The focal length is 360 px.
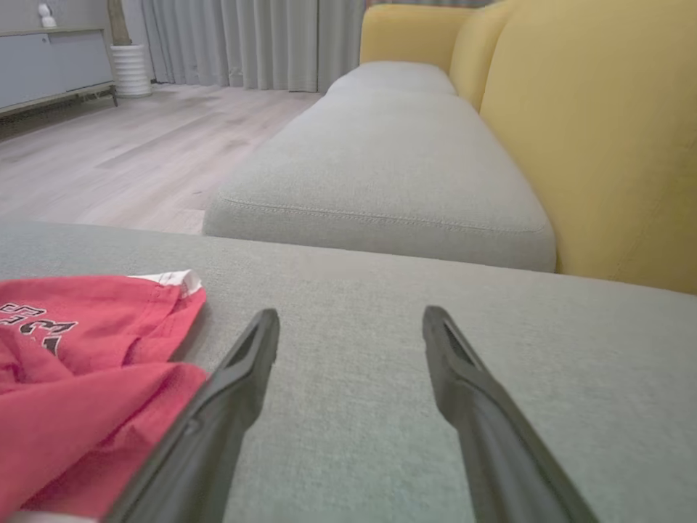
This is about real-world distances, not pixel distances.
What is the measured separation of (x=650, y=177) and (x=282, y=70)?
145.06 inches

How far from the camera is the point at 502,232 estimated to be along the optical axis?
1.713ft

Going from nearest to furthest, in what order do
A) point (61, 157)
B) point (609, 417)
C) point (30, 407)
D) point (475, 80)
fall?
1. point (30, 407)
2. point (609, 417)
3. point (475, 80)
4. point (61, 157)

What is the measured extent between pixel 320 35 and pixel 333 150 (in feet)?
10.61

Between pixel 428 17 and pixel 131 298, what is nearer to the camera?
pixel 131 298

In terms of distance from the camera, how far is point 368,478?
0.16 metres

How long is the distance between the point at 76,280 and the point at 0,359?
0.273 feet

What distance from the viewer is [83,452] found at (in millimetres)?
140

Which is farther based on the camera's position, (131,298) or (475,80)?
(475,80)

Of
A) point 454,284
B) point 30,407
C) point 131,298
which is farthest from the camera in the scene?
point 454,284

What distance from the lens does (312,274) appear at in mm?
314

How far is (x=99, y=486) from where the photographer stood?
148 millimetres

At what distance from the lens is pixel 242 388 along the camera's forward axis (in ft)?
0.26

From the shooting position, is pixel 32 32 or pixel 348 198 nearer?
pixel 348 198

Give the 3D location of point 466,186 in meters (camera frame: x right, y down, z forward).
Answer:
(0.191, -0.121, 0.590)

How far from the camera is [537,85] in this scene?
0.80 meters

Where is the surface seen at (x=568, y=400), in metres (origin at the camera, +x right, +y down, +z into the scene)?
(0.134, 0.085, 0.210)

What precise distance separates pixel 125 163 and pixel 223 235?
145.8 centimetres

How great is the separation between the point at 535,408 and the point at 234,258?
0.883 feet

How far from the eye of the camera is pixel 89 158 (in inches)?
68.04

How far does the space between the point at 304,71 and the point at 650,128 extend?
357.4 cm

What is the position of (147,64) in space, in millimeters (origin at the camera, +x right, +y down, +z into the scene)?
(-1731, -1693, 3140)

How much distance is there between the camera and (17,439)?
13.4cm
